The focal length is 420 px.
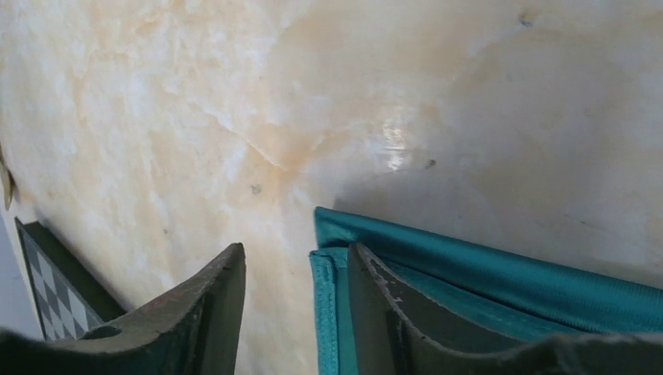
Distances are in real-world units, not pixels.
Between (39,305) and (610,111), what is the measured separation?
0.555 m

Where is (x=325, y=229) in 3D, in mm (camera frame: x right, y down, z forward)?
(-3, 17, 163)

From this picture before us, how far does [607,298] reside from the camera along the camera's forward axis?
10.8 centimetres

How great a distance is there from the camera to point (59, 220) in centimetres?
38.8

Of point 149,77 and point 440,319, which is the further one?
point 149,77

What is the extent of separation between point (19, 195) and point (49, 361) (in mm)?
541

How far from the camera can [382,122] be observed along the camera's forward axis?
140 mm

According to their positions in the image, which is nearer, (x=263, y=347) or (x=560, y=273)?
(x=560, y=273)

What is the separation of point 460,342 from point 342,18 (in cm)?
10.9

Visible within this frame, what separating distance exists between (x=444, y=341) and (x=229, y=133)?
0.484 feet

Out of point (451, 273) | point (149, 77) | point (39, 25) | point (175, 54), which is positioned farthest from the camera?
point (39, 25)

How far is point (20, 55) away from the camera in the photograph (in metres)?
0.333

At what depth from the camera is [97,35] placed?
24.3 centimetres

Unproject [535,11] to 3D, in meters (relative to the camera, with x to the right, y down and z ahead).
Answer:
(0.050, -0.043, 0.105)

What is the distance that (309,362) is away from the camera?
201 mm

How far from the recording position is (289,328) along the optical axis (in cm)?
20.4

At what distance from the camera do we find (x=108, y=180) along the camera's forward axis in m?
0.289
